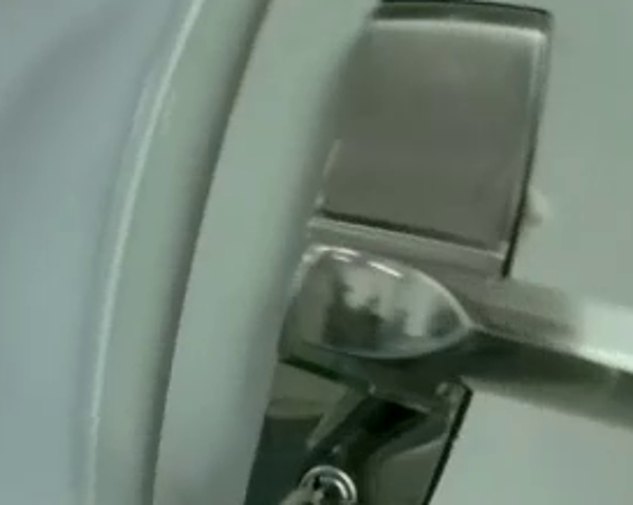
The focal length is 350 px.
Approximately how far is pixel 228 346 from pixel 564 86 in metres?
0.168

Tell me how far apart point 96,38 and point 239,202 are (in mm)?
370

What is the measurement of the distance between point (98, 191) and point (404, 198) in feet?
0.875

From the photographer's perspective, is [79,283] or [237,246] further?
[79,283]

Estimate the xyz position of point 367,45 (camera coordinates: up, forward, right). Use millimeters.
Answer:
(84, 139, 21)

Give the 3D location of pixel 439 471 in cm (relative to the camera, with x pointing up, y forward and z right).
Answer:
(-7.8, 10.9, 4.7)

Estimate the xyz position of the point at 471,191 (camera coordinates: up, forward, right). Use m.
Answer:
(0.021, 0.112, 0.050)

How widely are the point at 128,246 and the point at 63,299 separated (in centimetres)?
12.5

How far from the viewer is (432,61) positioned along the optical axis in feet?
0.411

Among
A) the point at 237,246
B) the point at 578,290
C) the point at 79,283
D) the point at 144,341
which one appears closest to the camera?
the point at 578,290

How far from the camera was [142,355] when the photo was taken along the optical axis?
0.200 meters

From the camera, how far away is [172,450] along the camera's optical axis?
14.8cm

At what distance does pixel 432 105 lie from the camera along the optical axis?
4.79 inches

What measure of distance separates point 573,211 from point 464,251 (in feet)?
0.134

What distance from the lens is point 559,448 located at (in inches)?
3.67

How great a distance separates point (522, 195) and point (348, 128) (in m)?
0.065

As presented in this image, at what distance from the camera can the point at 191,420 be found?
5.78 inches

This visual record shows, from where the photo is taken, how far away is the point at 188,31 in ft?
0.776

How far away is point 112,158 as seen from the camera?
275mm

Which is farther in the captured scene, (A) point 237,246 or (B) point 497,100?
(A) point 237,246

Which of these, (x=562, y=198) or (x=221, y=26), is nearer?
(x=562, y=198)

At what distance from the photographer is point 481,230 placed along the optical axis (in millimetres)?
109

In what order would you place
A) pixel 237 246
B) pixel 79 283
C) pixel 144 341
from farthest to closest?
pixel 79 283 → pixel 144 341 → pixel 237 246
